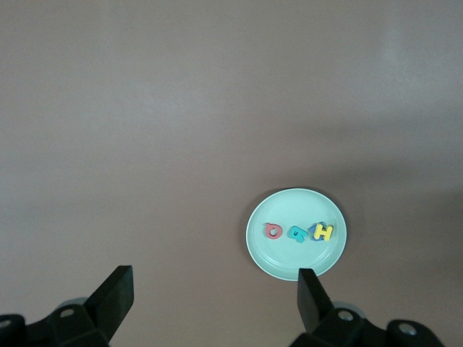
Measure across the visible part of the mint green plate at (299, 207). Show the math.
Actual size ≈ 19.8 cm
Edge pixels: (248, 244), (344, 222)
Apparent size = √((344 - 248)² + (244 - 222)²) = 98 px
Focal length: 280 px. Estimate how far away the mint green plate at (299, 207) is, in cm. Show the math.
Distance from the camera = focal length × actual size / apparent size = 280 × 19.8 / 98 = 56.6 cm
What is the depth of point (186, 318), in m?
0.648
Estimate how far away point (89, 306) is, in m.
0.114
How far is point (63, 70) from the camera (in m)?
0.547
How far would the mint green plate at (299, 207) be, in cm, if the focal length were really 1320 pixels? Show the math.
Distance from the camera = focal length × actual size / apparent size = 1320 × 19.8 / 98 = 266.7 cm
